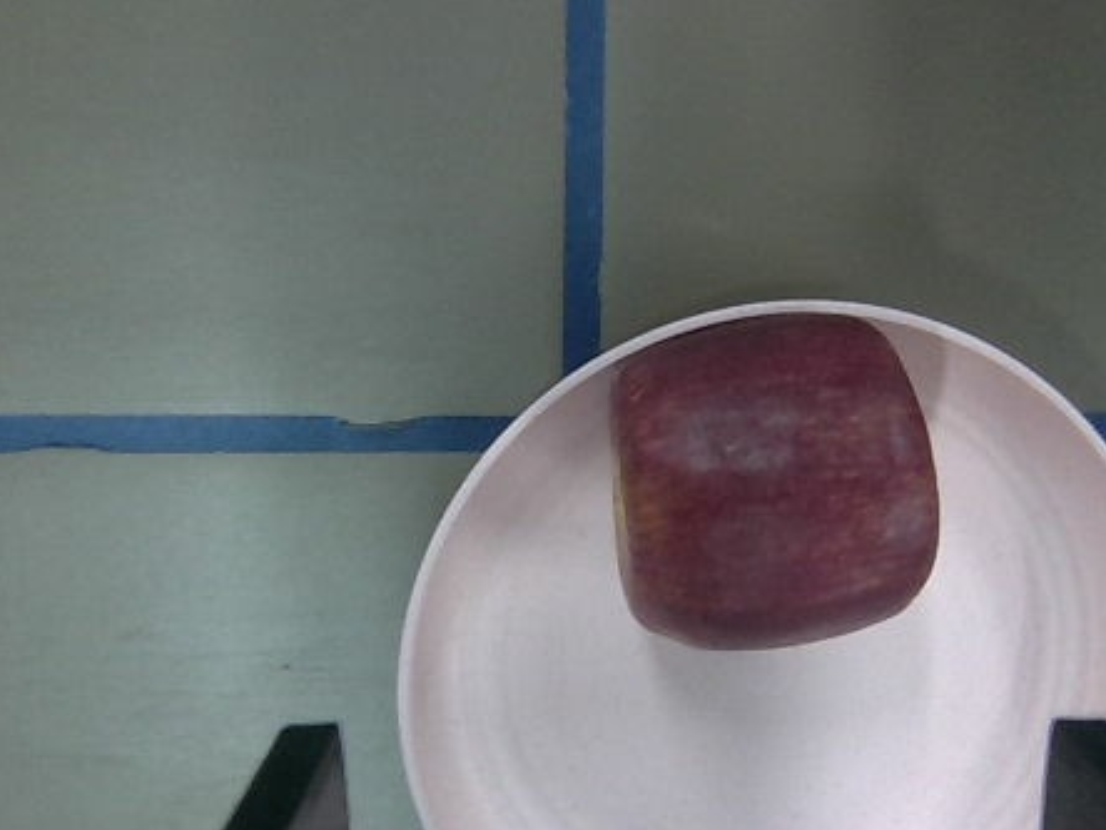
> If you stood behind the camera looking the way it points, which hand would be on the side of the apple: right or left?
right
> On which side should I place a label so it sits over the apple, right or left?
right
